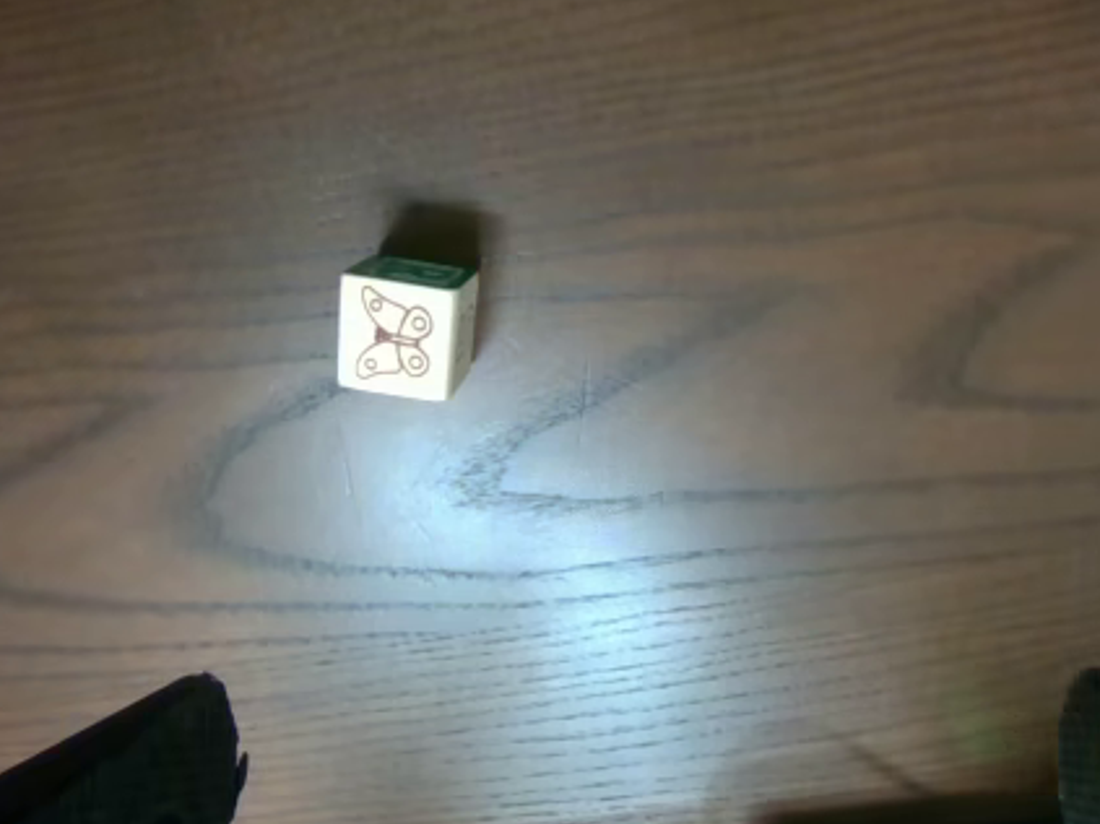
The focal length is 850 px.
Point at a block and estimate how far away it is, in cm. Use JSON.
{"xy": [409, 297], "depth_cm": 21.2}
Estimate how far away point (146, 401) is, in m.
0.256
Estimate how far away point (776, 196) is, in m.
0.230
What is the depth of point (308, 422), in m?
0.257
